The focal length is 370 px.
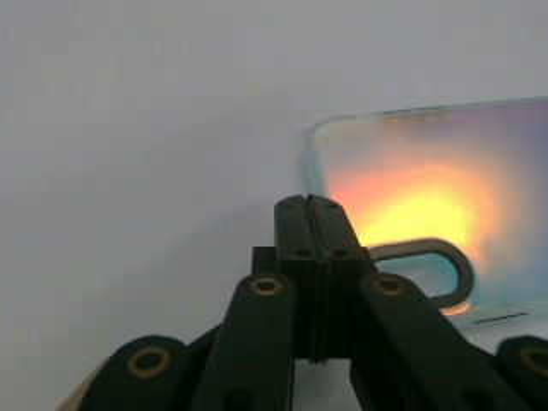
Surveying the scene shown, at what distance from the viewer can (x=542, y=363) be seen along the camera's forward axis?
0.06 meters

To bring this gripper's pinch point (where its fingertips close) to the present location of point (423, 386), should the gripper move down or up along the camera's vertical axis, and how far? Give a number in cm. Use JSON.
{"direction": "down", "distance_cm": 1.6}

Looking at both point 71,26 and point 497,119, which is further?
point 71,26

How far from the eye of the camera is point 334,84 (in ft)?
0.50

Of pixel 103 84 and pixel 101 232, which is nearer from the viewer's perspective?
pixel 101 232

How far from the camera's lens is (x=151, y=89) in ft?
0.49

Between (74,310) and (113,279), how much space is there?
0.01 meters

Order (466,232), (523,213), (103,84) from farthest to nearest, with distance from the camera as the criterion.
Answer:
(103,84) → (523,213) → (466,232)

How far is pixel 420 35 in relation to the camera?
0.17 m

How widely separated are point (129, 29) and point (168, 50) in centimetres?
2.4

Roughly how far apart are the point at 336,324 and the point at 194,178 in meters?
0.07

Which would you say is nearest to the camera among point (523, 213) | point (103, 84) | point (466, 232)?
point (466, 232)

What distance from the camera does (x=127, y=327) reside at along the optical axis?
104 mm

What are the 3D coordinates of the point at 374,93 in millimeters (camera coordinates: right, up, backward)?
(41, 46, -151)

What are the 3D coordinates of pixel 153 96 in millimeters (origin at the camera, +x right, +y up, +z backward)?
(-48, 44, -148)

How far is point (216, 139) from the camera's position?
0.453 feet

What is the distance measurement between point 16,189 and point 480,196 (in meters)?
0.16

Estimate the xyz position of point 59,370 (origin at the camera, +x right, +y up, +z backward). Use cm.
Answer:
(-5.8, -4.5, -9.9)

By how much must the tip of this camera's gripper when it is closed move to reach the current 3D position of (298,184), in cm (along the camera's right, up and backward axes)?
(0.1, 1.5, -1.2)

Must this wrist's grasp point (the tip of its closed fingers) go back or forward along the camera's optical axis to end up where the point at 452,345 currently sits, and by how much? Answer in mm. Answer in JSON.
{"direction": "back", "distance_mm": 58}

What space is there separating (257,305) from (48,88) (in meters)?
0.14

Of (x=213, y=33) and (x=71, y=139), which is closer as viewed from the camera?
(x=71, y=139)

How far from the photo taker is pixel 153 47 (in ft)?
0.53

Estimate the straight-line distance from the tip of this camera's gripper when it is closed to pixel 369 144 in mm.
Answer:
43

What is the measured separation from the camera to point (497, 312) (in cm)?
9.4

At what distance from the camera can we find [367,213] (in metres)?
0.11

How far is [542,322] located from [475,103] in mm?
89
